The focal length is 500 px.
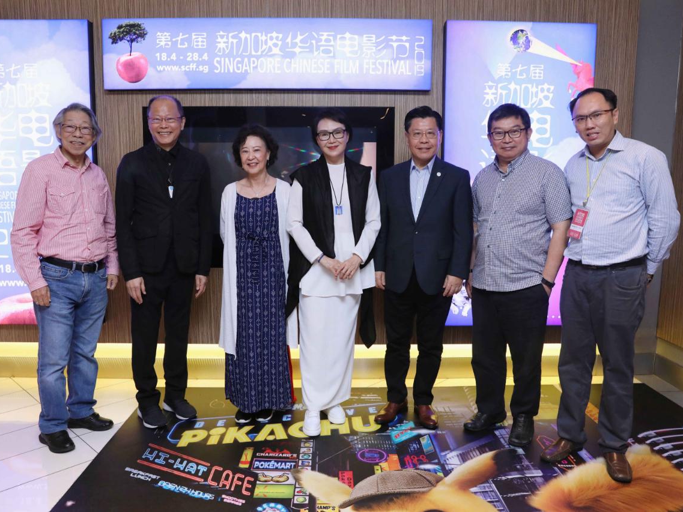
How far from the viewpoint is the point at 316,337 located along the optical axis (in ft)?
9.39

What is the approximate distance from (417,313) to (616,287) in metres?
1.05

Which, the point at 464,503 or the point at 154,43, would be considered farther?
the point at 154,43

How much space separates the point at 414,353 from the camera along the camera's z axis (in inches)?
149

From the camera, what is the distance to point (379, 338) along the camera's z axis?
376cm

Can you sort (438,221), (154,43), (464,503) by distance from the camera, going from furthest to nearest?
(154,43) > (438,221) > (464,503)

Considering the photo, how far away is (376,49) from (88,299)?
247cm

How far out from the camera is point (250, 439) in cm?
281

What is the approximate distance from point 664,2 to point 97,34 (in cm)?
406

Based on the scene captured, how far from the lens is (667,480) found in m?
2.46

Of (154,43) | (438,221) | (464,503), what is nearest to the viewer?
(464,503)

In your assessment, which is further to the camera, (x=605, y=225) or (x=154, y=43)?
(x=154, y=43)

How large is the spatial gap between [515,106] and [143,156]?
2.07m

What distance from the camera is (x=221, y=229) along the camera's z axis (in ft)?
9.53

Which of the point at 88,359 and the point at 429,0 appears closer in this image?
the point at 88,359

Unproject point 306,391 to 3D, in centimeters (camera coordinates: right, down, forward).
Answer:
(-21, 80, 293)

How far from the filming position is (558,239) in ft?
8.45

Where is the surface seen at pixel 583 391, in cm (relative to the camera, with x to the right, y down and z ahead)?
(125, 70, 259)

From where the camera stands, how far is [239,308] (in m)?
2.89

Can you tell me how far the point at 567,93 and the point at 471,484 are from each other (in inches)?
107

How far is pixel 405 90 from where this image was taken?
3.53 metres

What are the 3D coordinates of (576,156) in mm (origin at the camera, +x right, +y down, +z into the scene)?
(1210, -511, 2588)

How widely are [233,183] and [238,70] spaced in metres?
1.03
